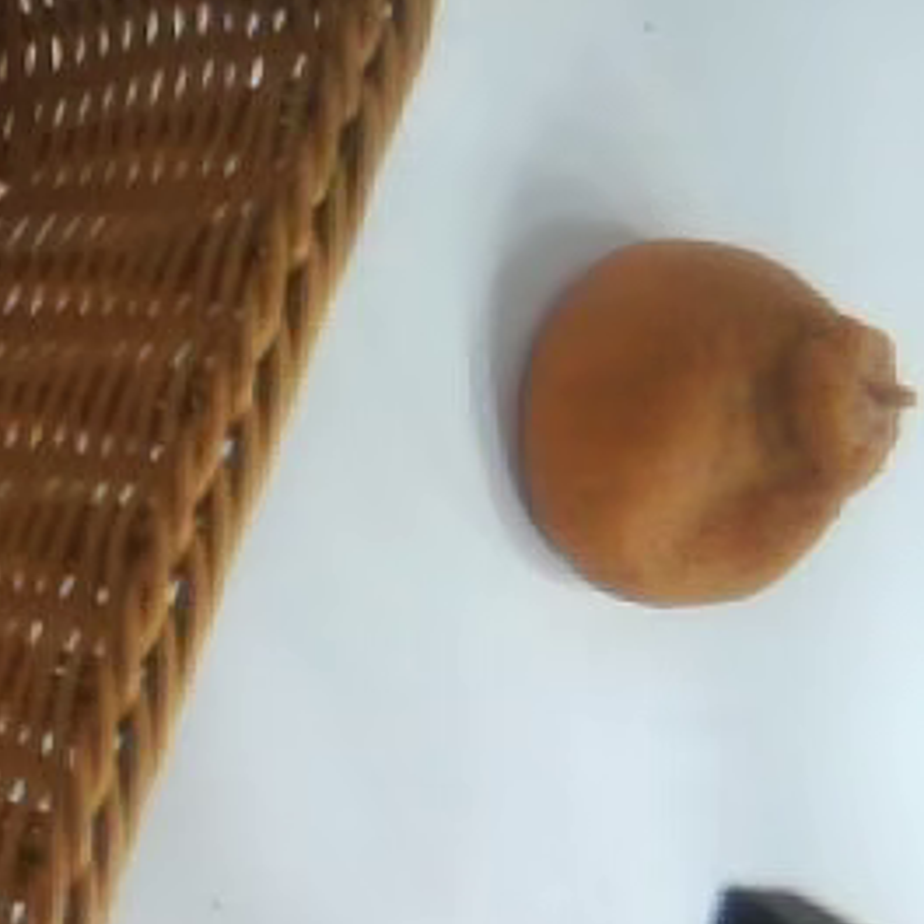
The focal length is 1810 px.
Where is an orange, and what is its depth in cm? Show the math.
Position in the image: (694, 425)
Edge pixels: (585, 579), (793, 272)
Apparent size = √((793 − 585)² + (579 − 272)²) = 371 px
Real size ≈ 8.3 cm
Distance = focal length × real size ÷ apparent size = 1810 × 8.3 ÷ 371 = 40.5 cm
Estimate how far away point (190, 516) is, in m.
0.255
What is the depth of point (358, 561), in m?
0.400
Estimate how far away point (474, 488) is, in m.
0.419
